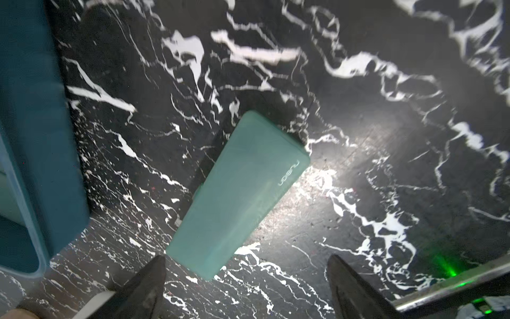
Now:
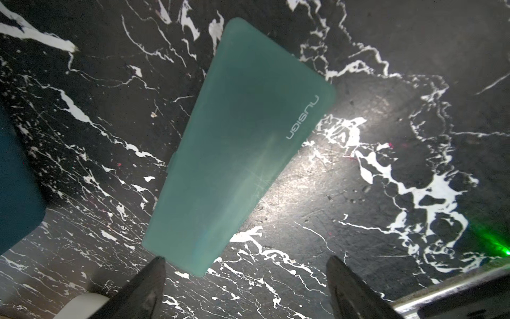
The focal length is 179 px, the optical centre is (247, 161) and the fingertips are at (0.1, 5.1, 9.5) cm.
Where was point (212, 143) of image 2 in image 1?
[227, 184]
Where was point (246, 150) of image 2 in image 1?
[250, 191]
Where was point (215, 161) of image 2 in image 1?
[228, 195]
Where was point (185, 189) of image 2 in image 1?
[204, 212]
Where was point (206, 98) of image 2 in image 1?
[226, 159]
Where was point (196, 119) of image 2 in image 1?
[218, 167]
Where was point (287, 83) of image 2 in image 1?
[279, 151]
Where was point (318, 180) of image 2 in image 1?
[303, 210]
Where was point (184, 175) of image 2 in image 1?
[205, 205]
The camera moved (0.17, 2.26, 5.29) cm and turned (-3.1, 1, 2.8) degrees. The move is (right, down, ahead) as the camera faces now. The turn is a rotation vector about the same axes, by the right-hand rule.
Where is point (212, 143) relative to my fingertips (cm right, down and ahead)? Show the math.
In image 1: (227, 184)
Lens distortion: small, but non-square pixels can throw off triangulation
Estimated depth ≈ 12.0 cm
Right of the camera = (x − centre x) × depth / focal length = (212 − 247) × 12.0 / 179 = -2.3 cm
Down from the camera = (y − centre y) × depth / focal length = (143 − 161) × 12.0 / 179 = -1.2 cm
Offset = (right, down, depth) − fingertips = (-2.3, -1.2, 12.0) − (0.1, 5.1, 9.5) = (-2.4, -6.3, 2.5) cm
Would closing now pinch that exact spot? no
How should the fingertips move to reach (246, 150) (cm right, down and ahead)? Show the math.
In image 1: (250, 191)
Lens distortion: small, but non-square pixels can throw off triangulation
Estimated depth ≈ 11.8 cm
Right of the camera = (x − centre x) × depth / focal length = (246 − 247) × 11.8 / 179 = -0.1 cm
Down from the camera = (y − centre y) × depth / focal length = (150 − 161) × 11.8 / 179 = -0.7 cm
Offset = (right, down, depth) − fingertips = (-0.1, -0.7, 11.8) − (0.1, 5.1, 9.5) = (-0.2, -5.8, 2.3) cm
Would closing now pinch that exact spot? no
